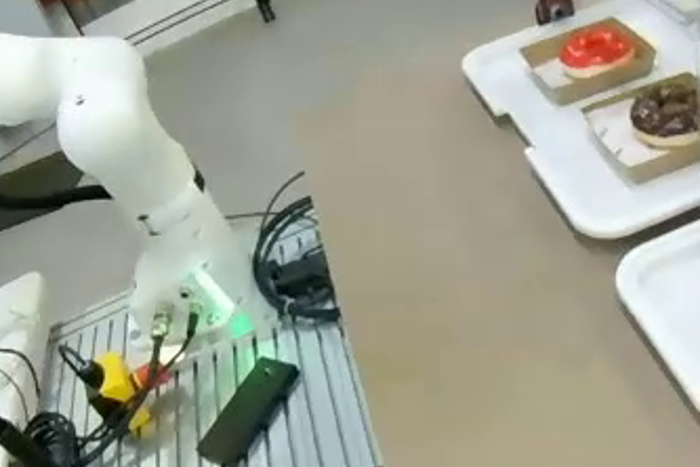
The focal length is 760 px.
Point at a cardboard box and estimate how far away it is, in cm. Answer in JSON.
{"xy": [566, 91], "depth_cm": 88.3}
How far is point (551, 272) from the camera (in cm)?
71.4
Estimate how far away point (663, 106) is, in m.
0.799
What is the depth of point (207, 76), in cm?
352.2
